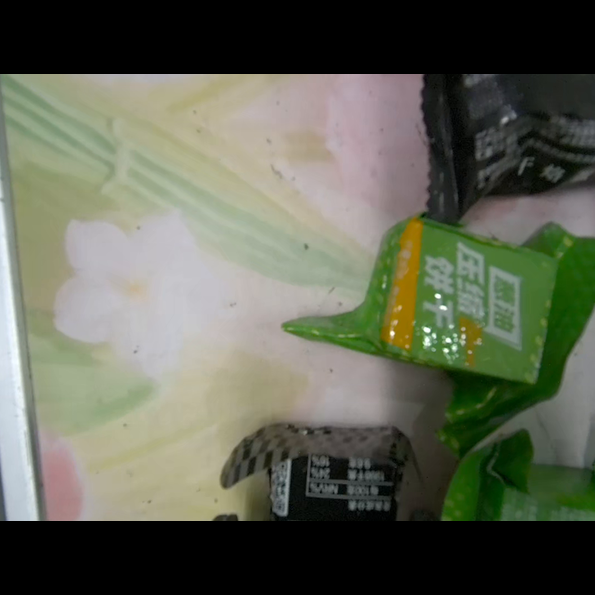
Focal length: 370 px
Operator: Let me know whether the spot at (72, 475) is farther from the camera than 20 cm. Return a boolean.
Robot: False
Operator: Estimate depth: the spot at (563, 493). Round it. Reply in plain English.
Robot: About 9 cm.
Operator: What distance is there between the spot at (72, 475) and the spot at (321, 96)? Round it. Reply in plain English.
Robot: It's about 12 cm.
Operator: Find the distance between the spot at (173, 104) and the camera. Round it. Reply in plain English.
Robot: The spot at (173, 104) sits about 11 cm away.
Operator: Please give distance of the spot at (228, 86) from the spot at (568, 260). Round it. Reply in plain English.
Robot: ~10 cm
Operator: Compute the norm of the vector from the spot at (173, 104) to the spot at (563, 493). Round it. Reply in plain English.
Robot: I get 14 cm.
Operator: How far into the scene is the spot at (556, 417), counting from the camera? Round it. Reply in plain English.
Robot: 11 cm or so.
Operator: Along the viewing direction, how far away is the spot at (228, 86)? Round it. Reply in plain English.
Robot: I'd estimate 11 cm.
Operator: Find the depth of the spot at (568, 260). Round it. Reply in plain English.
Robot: About 10 cm from the camera.
